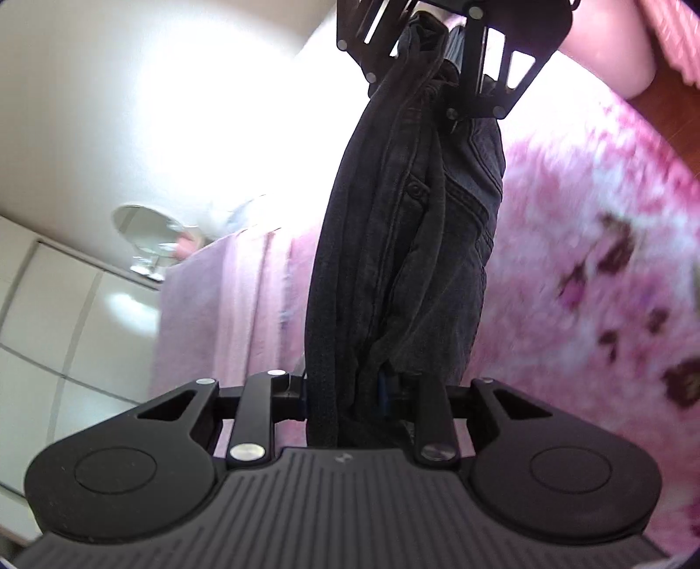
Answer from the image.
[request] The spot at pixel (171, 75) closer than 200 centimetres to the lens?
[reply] Yes.
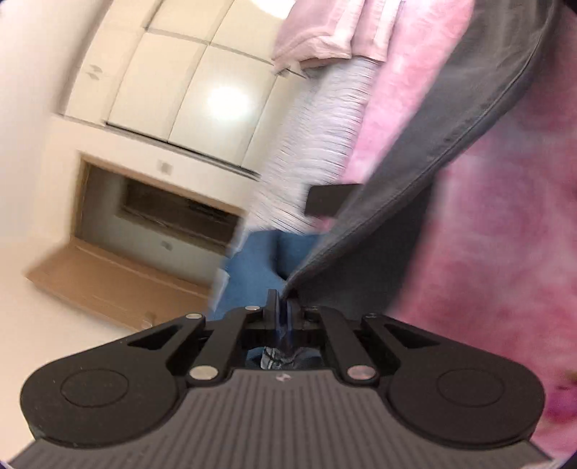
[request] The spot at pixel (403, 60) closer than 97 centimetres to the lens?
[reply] Yes.
